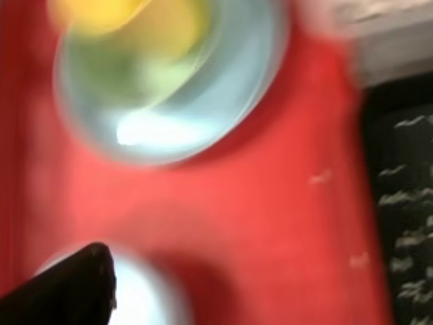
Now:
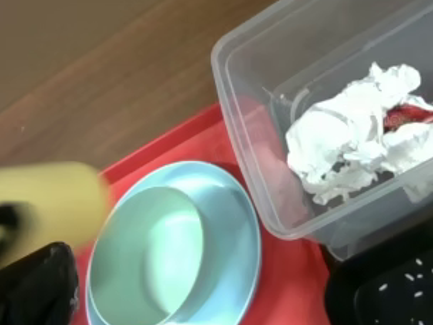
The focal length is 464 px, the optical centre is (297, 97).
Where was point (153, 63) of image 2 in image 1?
out of view
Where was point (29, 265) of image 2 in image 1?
on the gripper
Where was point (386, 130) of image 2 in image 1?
out of view
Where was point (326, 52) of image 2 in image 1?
out of view
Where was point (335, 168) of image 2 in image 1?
out of view
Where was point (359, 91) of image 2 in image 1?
out of view
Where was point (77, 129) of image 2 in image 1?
out of view
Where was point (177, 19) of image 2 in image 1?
out of view
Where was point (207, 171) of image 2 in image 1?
out of view
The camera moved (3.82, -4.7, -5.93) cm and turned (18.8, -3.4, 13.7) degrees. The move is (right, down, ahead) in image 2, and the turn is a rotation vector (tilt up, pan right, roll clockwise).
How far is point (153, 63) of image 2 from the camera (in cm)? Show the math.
In image 1: out of view, so can't triangulate
Depth: about 57.0 cm
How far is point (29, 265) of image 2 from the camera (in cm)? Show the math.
In image 1: it moves with the camera, so can't triangulate
Depth: about 8.0 cm
